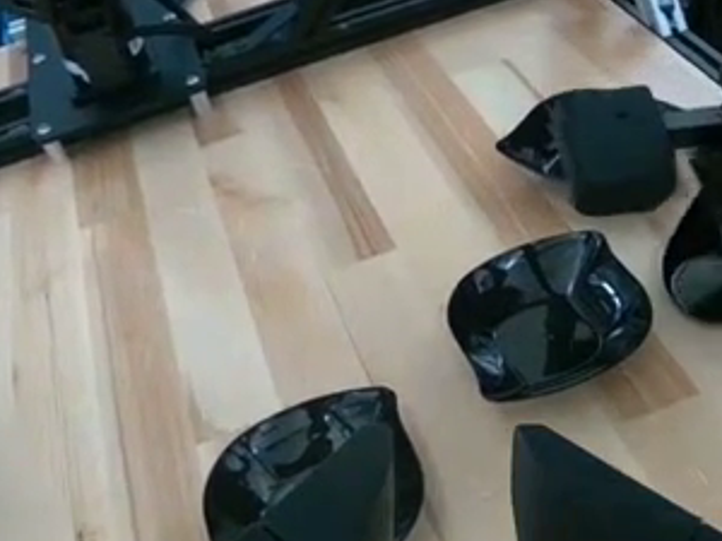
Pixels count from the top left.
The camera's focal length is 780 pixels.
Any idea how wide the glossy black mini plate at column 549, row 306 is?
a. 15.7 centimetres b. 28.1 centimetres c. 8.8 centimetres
c.

